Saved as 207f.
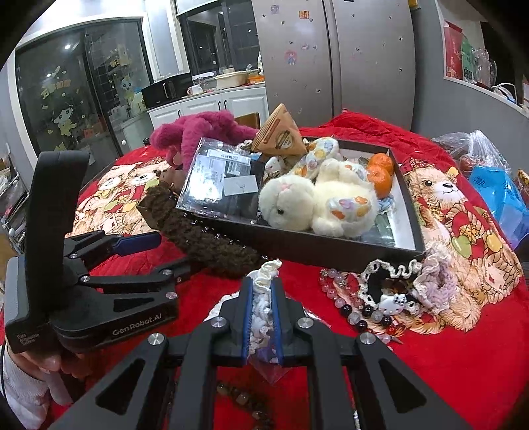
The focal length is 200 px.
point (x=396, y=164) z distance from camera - 22 cm.
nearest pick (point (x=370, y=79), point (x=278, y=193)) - Point (x=278, y=193).
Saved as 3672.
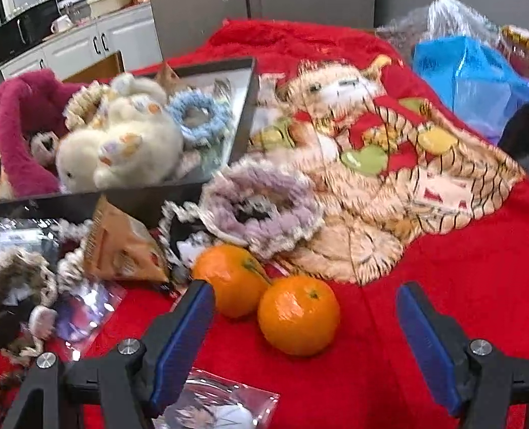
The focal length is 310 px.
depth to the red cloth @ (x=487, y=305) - 13 cm.
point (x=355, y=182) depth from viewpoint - 21 cm.
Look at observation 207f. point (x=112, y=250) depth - 15 cm.
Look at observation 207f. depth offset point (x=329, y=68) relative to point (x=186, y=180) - 62 cm.
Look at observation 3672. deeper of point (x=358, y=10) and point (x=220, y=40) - Point (x=358, y=10).
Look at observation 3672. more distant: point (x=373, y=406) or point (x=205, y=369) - Point (x=205, y=369).
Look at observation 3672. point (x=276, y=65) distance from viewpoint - 36 cm.
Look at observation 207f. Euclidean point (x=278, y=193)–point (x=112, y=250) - 16 cm.
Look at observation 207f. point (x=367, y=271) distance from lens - 15 cm.
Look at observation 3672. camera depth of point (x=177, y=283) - 17 cm.
